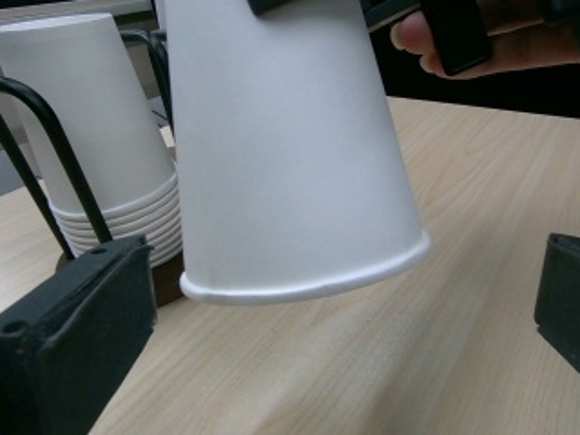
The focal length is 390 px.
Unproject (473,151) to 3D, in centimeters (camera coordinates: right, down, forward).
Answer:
(16.8, -6.0, 34.8)

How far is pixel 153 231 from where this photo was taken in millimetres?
231

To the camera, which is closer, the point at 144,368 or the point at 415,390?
the point at 415,390

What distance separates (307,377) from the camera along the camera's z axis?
0.179 metres

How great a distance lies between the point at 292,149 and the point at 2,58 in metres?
0.173

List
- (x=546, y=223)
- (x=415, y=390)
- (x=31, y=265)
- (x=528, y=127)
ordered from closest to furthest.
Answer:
1. (x=415, y=390)
2. (x=546, y=223)
3. (x=31, y=265)
4. (x=528, y=127)

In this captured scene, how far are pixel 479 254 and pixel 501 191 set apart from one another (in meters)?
0.083

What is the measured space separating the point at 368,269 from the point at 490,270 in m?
0.166

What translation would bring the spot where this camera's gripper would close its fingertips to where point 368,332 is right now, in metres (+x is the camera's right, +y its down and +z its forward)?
(0.023, 0.050, 0.083)

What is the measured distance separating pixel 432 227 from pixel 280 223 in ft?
0.661

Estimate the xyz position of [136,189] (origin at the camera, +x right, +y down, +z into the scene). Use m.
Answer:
(-0.082, -0.015, 0.217)

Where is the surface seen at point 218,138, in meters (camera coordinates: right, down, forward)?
(-0.016, -0.018, 0.089)

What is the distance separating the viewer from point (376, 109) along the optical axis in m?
0.096

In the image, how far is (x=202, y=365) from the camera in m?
0.191

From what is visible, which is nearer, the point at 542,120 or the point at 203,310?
the point at 203,310

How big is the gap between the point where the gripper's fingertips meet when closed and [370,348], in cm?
9.6

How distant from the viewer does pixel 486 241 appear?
243mm

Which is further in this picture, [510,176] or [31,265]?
[510,176]

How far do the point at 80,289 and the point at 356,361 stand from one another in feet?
0.459

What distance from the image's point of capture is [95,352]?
75 millimetres

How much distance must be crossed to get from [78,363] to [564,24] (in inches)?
7.52

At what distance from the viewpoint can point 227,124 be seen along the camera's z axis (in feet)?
0.287

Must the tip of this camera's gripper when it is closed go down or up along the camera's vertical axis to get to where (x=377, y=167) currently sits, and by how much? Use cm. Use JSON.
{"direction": "up", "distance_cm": 2.0}

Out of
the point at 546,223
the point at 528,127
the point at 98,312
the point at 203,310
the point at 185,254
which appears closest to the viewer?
the point at 98,312

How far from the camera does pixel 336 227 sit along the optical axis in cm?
8.8

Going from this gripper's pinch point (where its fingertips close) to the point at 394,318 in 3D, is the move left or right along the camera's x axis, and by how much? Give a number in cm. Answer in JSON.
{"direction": "right", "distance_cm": 3.8}

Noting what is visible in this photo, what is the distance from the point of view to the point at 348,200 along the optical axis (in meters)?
0.089
